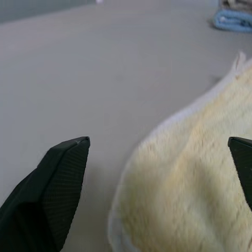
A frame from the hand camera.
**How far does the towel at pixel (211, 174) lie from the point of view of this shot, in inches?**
Roughly 5.3 inches.

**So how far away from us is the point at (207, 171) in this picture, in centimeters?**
Roughly 13.7 centimeters.

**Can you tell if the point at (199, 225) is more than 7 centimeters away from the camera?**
Yes.

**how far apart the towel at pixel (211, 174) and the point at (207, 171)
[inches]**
Roughly 0.1 inches.

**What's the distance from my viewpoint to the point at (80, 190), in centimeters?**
Roughly 8.8 centimeters.

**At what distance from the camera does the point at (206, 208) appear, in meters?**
Roughly 0.120 meters.

